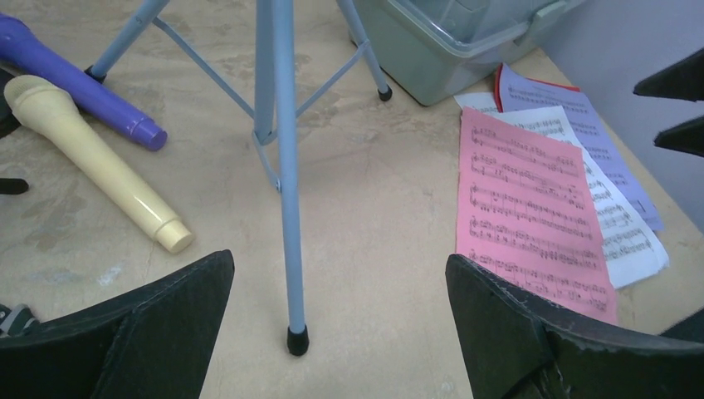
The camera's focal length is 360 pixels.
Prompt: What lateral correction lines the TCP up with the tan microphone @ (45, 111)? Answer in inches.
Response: Best guess: 11.4 in left.

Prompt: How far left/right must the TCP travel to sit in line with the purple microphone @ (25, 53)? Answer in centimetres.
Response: Roughly 33.9 cm left for the purple microphone @ (25, 53).

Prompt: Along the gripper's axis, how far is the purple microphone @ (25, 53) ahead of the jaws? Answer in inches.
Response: Roughly 11.1 in ahead of the tips.

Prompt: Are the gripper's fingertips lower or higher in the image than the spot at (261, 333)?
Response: The gripper's fingertips are higher in the image.

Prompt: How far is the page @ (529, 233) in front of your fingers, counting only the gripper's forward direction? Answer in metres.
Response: About 0.197 m, forward only.

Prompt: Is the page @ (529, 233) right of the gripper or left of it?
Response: Right, I think.

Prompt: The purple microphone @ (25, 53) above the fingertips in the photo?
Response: Yes.

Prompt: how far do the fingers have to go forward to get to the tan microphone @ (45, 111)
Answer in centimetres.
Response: The tan microphone @ (45, 111): 20.8 cm.

